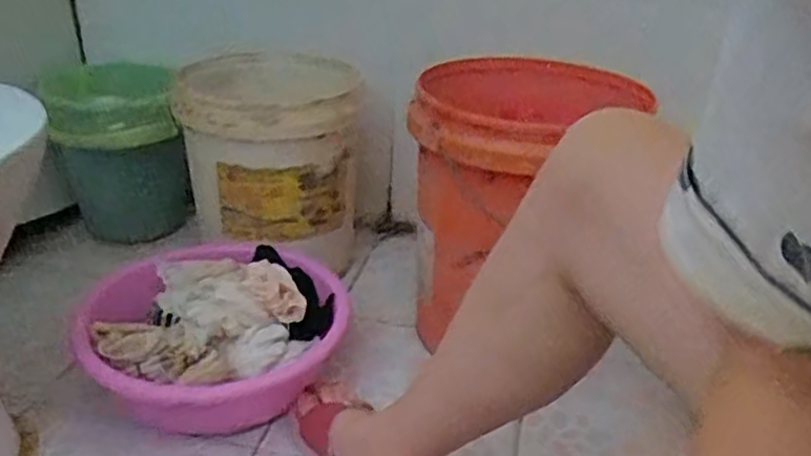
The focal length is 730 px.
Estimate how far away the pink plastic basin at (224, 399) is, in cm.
95.9
